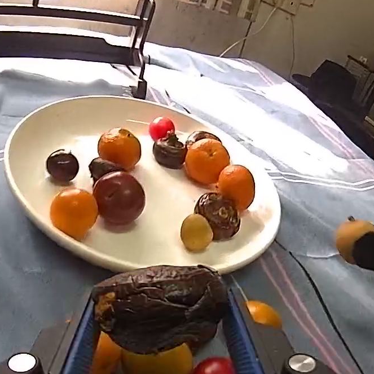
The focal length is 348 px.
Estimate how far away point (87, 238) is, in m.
0.258
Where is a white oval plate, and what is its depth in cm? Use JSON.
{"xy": [52, 124], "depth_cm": 33.6}
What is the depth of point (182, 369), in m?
0.177
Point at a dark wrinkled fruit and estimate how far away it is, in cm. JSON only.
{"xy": [162, 310], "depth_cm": 10.0}
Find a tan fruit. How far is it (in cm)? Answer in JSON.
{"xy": [354, 237], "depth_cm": 15.5}
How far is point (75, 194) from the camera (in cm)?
24.1
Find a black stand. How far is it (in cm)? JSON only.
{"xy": [30, 39], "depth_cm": 44.7}
